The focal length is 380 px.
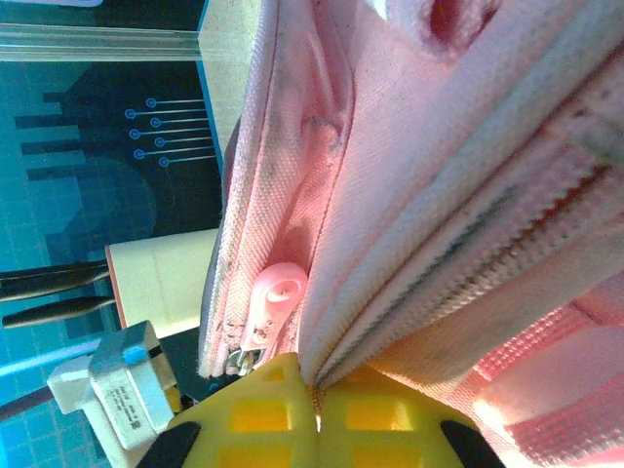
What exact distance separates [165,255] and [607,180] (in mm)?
483

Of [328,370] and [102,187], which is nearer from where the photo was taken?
[328,370]

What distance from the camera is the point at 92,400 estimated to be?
15.7 centimetres

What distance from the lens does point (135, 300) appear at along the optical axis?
1.508ft

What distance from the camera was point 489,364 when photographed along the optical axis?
0.301ft

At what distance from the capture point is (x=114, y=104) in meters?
0.664

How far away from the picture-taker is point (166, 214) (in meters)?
0.693

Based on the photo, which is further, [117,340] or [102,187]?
[102,187]

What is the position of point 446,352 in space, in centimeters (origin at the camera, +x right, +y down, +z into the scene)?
(3.0, 2.6, 8.5)

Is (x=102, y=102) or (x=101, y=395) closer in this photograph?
(x=101, y=395)

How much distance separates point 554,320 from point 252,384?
0.067 metres

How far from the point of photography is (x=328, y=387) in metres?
0.075

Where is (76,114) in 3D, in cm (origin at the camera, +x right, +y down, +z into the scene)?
(-40.0, -20.8, 63.8)

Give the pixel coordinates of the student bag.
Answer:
[390, 145]

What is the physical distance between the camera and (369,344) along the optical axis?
0.077 metres

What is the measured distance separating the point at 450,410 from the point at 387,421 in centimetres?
1.2

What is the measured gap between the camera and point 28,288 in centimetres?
42.2
